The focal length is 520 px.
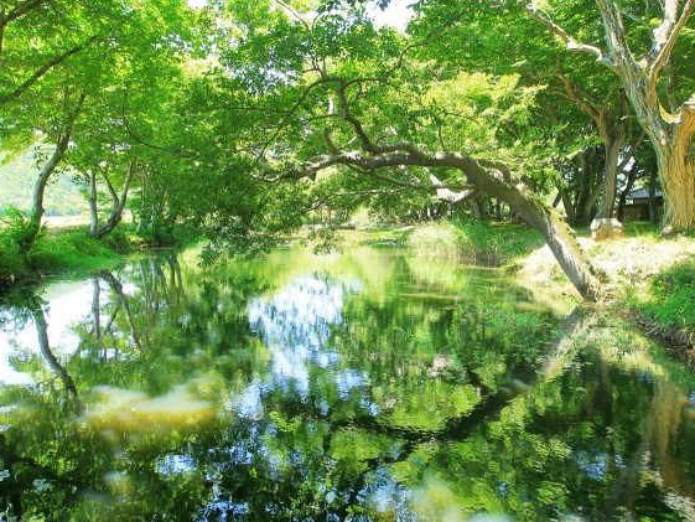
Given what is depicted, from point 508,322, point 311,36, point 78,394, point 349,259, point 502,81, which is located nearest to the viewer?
point 78,394

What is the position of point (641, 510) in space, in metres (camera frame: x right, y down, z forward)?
(2.26, 1.91, 4.02)

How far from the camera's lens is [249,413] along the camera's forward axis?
19.3 feet

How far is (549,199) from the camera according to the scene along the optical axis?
48847 mm

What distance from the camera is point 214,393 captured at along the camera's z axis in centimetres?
650

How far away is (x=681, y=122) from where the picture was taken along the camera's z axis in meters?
11.7

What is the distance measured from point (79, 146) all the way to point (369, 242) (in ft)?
72.8

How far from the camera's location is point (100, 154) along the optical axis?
18.4 metres

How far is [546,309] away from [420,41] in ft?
21.2

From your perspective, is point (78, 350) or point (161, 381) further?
point (78, 350)

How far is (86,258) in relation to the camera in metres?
21.3

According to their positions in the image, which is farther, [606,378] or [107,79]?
[107,79]

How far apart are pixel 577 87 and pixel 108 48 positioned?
15.4 meters

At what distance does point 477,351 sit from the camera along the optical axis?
338 inches

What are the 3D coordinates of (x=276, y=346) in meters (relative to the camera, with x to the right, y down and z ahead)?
(-1.23, 1.49, 8.98)

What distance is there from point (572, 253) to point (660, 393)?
5.74 m

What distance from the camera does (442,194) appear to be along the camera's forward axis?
13232mm

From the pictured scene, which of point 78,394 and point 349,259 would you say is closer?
point 78,394

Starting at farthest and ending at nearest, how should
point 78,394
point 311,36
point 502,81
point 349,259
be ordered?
point 349,259 → point 502,81 → point 311,36 → point 78,394

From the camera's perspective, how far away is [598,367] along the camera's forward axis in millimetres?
7601

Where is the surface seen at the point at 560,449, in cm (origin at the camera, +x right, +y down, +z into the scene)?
(206, 182, 505)

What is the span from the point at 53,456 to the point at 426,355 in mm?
5447

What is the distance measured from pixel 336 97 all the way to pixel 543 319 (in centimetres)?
616
